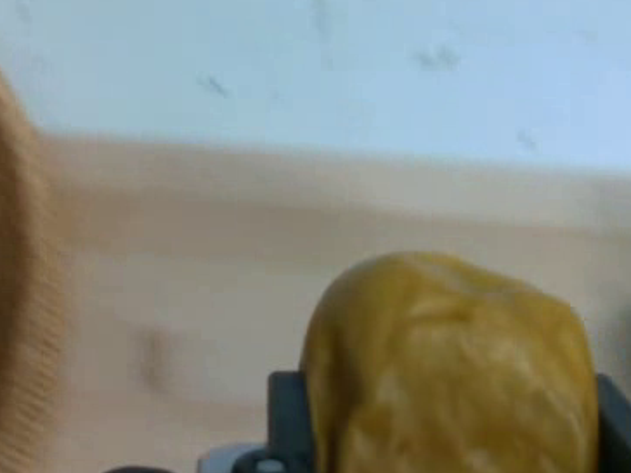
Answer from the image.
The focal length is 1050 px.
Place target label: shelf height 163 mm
[request] Work out whether the spot at pixel (465, 336) or the spot at pixel (330, 123) is the more distant one.
[reply] The spot at pixel (330, 123)
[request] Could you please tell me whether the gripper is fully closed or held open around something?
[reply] Held open around an object.
[request] What's the range from the camera to the yellow-brown potato at pixel (455, 409)?
[reply] 154 millimetres
[request] From where the camera stands, is the spot at pixel (441, 395) or the spot at pixel (16, 392) closer?
[reply] The spot at pixel (441, 395)
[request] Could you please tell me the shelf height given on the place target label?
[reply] 163 mm
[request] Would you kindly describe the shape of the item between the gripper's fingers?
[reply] It is a lumpy, rounded shape.
[request] Please tell me the depth of the spot at pixel (559, 248) as seen from the camera.
[reply] 369 millimetres
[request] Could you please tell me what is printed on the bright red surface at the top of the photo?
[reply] The surface at the top is actually pale bluish-white, with a few faint dark marks on it.
